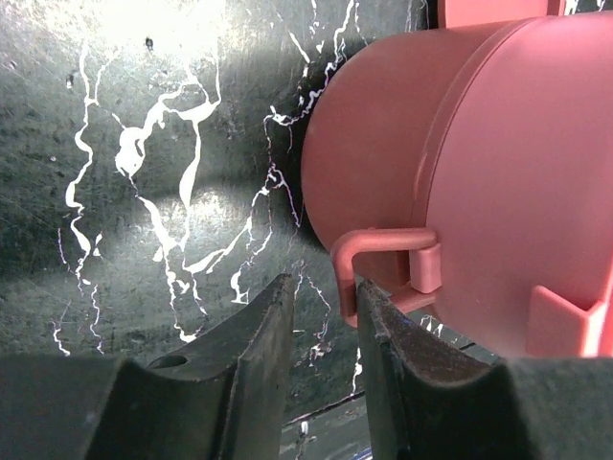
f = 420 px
Prompt: Which one's further back, the spot at pixel (147,74) or the spot at pixel (453,280)?
Response: spot at pixel (147,74)

Prompt: Depth ordering question: the spot at pixel (46,171) in front of the spot at pixel (231,350) relative to the camera? Answer yes or no.
Response: no

Prompt: Quick check: how far is the spot at pixel (147,74) from the spot at pixel (361,241) (millimeters)? Leave out the unit.
Response: 116

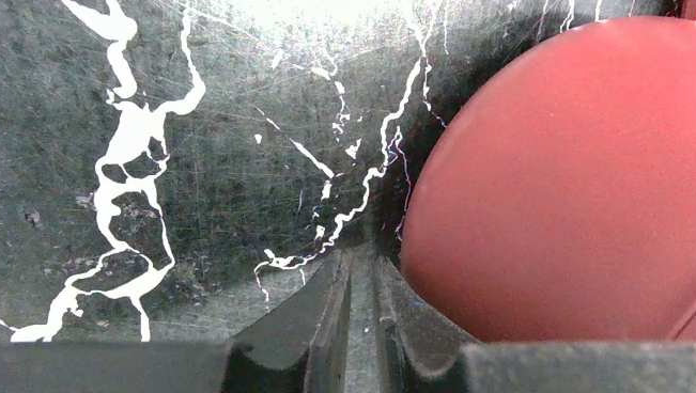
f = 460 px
Prompt: Which one's further back, the spot at pixel (300,307) or the spot at pixel (101,225)?
Response: spot at pixel (101,225)

Prompt: Depth ordering question: the spot at pixel (444,286) in front of the spot at pixel (300,339) relative to the camera? Answer yes or no.
Response: no

Prompt: Quick check: how far is the spot at pixel (300,339) from the spot at pixel (300,307) (millimeters)? Leave out the unit.
Response: 17

